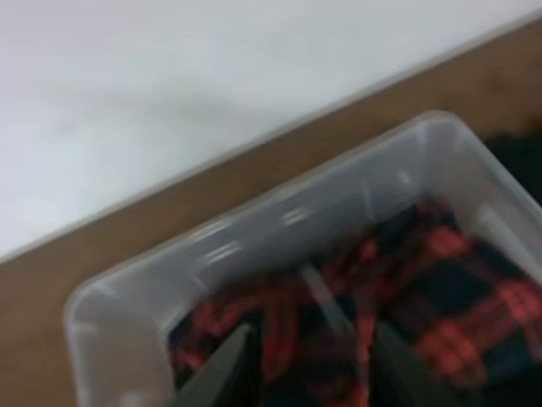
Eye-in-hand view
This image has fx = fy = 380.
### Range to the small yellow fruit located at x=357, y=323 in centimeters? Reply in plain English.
No small yellow fruit in view, so I can't say.

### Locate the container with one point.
x=262, y=208

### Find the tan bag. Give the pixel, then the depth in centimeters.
I can't spot any tan bag.

